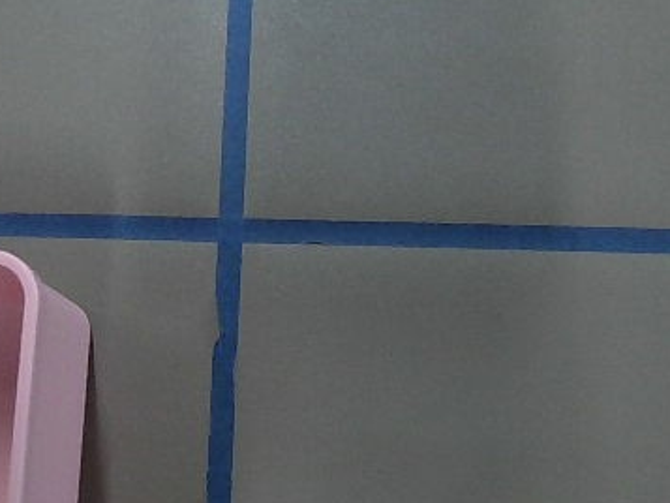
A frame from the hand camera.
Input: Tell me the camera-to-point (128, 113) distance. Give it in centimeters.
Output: about 36.2 cm
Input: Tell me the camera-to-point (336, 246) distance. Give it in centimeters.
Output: about 36.0 cm
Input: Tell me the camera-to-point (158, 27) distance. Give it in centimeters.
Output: about 36.6 cm
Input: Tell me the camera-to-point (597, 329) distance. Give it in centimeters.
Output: about 36.1 cm
